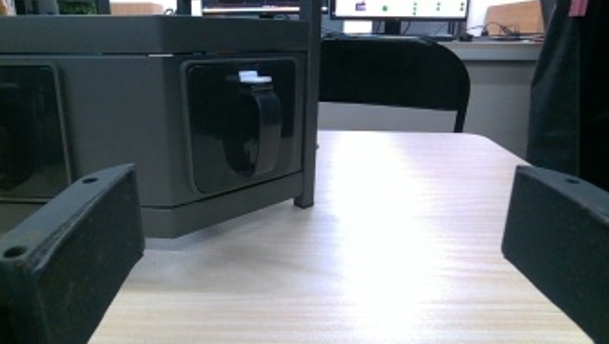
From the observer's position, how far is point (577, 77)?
1.24 metres

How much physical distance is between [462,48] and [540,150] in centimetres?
48.6

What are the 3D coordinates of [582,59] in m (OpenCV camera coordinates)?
(0.843, -0.345, 1.227)

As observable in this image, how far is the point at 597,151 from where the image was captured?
1.28 metres

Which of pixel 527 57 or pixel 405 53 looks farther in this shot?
pixel 527 57

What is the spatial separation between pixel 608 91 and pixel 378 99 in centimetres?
77.0

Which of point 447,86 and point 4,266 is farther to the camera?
point 447,86

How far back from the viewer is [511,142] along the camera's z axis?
64.22 inches

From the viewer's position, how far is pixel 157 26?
168mm

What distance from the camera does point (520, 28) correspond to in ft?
6.16

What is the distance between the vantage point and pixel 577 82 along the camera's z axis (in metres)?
1.24

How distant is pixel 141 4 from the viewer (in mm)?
3673

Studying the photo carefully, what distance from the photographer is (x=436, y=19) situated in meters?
1.77

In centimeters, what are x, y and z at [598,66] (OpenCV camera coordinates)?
(89.3, -32.3, 123.1)

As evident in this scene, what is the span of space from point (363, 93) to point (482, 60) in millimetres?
773

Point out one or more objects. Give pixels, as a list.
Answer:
- stand [108, 119]

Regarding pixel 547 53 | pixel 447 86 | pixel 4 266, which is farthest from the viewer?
pixel 547 53

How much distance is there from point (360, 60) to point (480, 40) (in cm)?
87.6
